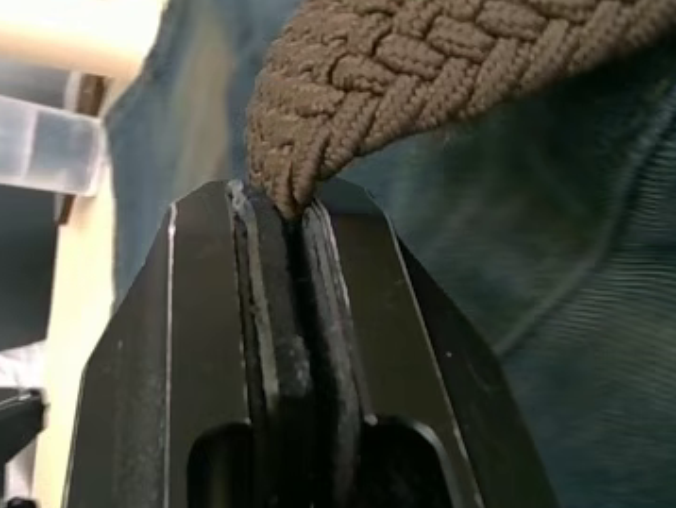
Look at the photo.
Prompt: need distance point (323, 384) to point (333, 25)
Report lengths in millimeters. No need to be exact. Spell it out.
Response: thirty-eight millimetres

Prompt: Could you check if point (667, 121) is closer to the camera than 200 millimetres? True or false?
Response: true

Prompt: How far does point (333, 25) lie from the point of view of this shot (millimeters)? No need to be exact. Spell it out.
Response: seventy-eight millimetres

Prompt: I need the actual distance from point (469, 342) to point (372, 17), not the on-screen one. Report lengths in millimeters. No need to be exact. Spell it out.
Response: thirty-four millimetres

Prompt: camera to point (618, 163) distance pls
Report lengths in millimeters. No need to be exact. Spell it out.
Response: ninety-four millimetres

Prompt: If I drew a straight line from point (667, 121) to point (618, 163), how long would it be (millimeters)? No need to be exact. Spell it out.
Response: ten millimetres

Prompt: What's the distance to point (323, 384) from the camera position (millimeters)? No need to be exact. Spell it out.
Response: sixty-four millimetres

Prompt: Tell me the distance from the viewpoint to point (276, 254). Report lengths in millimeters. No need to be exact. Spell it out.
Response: seventy-two millimetres

